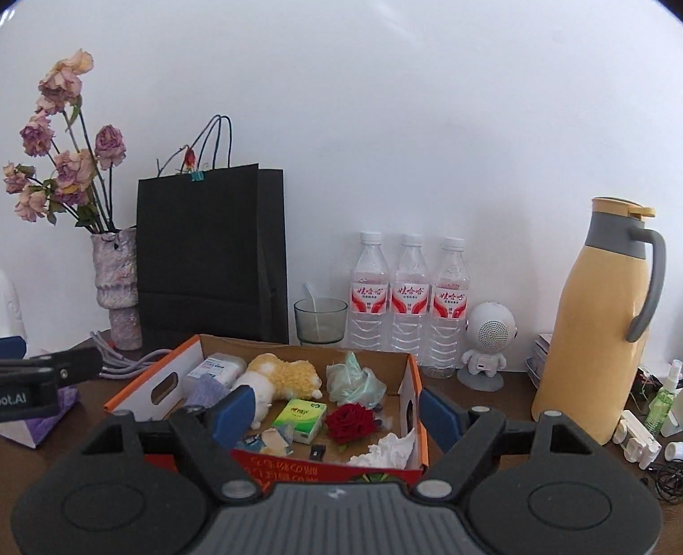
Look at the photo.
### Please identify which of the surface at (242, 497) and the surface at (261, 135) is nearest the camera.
the surface at (242, 497)

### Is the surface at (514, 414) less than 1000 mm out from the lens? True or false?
true

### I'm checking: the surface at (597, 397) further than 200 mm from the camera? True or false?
true

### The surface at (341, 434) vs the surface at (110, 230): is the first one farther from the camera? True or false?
false

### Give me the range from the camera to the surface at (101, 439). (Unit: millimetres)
64 mm

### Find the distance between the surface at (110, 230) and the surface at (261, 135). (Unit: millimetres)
323 mm

